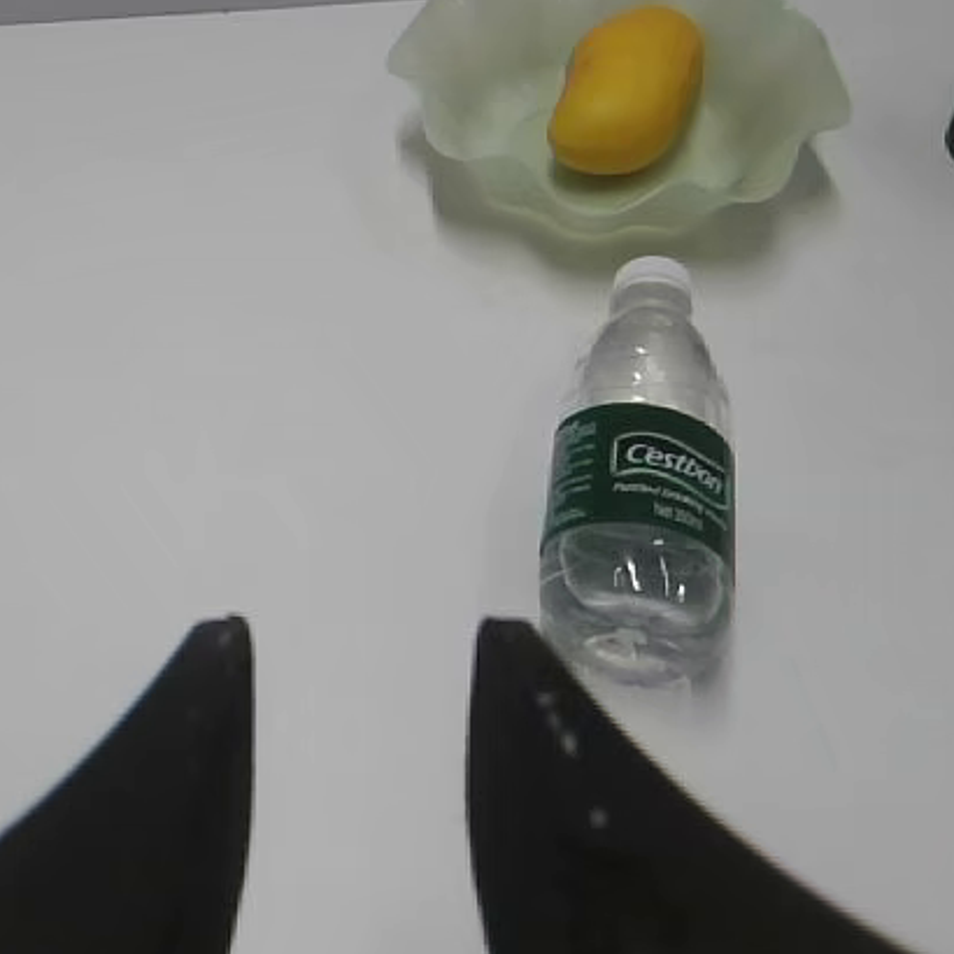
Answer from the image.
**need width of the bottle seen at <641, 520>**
5.6 centimetres

